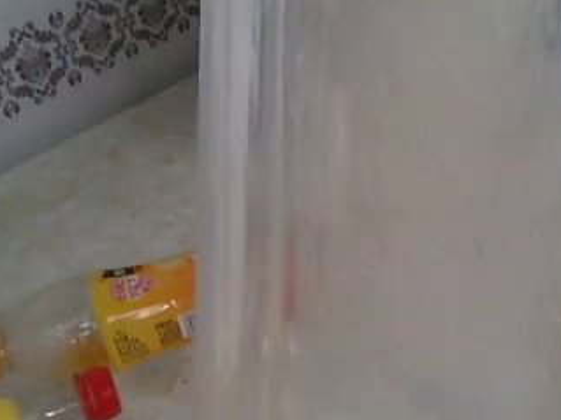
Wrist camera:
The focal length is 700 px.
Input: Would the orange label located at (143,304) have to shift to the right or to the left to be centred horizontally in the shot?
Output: right
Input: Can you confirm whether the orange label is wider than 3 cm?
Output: yep
